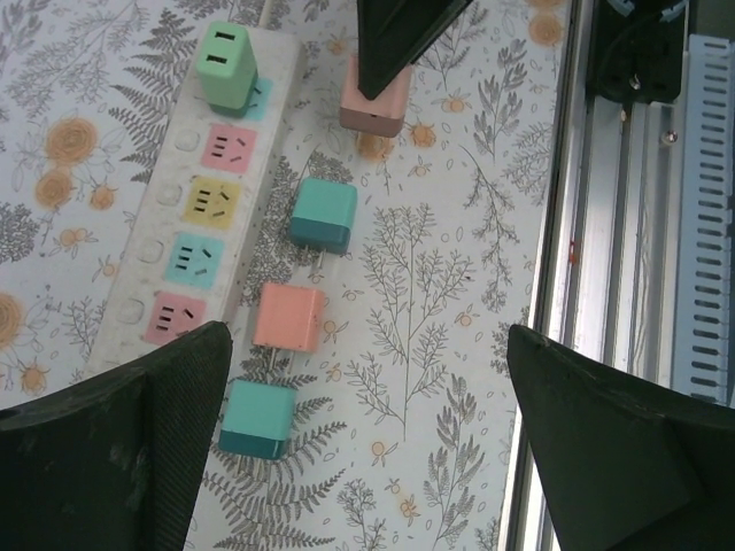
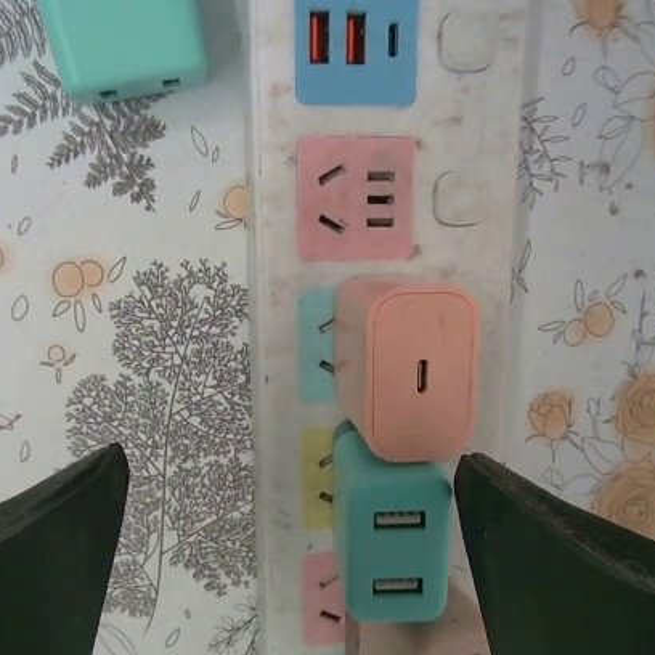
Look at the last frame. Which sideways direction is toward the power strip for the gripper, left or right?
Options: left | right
right
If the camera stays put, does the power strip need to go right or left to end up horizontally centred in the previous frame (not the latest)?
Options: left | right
right
